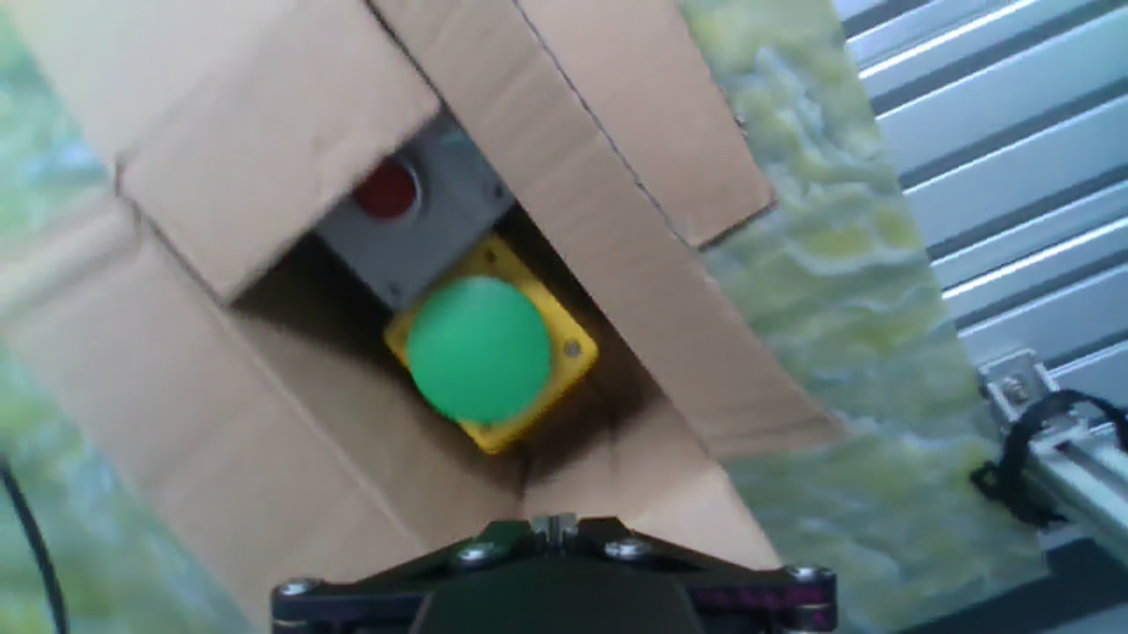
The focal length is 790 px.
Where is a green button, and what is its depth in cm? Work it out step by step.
Position in the image: (480, 346)
Opposite edges: (428, 300), (532, 404)
Size in pixels = √((532 - 428)² + (404 - 300)²) = 147 px
Physical size ≈ 5.7 cm
Depth = focal length · physical size / size in pixels = 790 · 5.7 / 147 = 30.6 cm
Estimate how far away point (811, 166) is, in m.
0.38
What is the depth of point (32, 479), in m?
0.44
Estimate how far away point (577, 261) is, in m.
0.24
